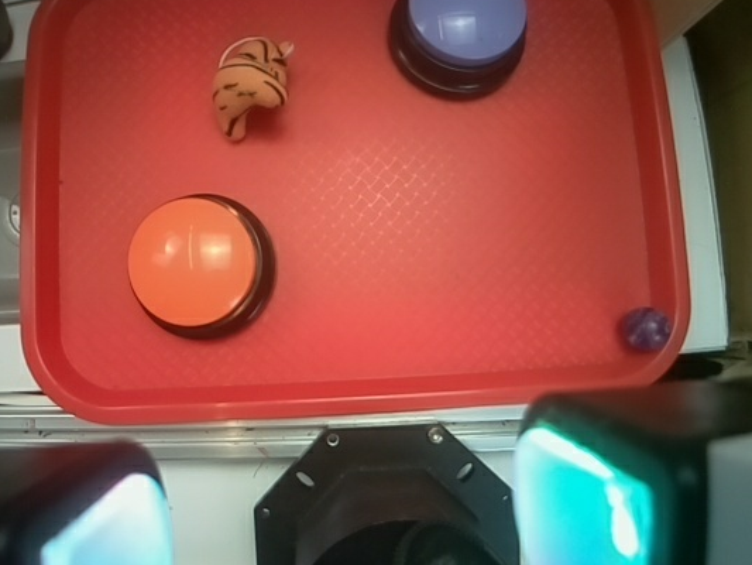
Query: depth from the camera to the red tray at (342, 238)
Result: around 11.8 inches
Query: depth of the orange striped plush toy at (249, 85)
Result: around 10.7 inches
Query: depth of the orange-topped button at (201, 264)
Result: around 10.3 inches
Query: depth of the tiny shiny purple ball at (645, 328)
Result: around 11.0 inches
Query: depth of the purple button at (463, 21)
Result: around 10.9 inches
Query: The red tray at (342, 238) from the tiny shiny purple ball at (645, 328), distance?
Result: around 7.8 inches
